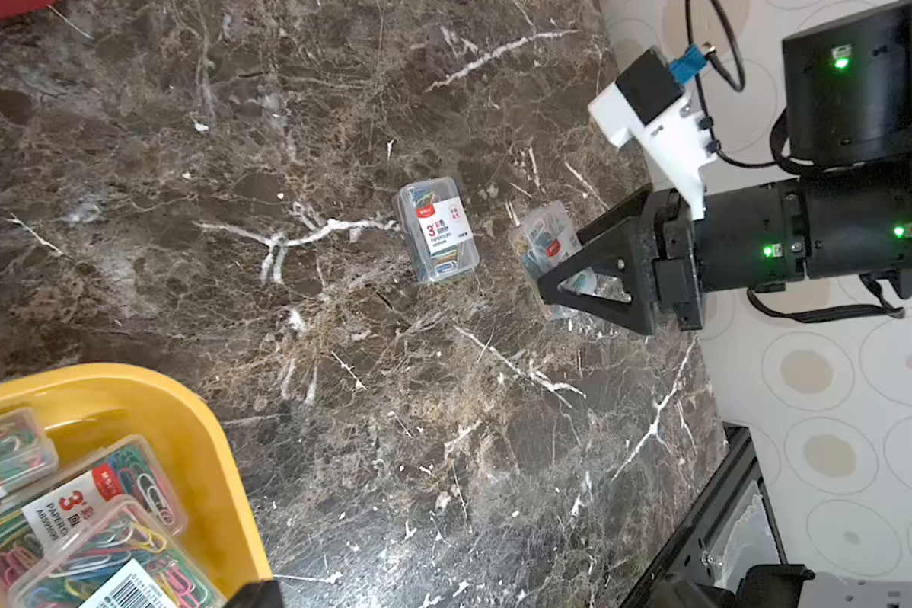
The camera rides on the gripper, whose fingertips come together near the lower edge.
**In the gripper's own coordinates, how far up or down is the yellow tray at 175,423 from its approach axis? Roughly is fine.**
Down by 0.06 metres

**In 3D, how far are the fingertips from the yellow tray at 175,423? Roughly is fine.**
Approximately 0.19 metres

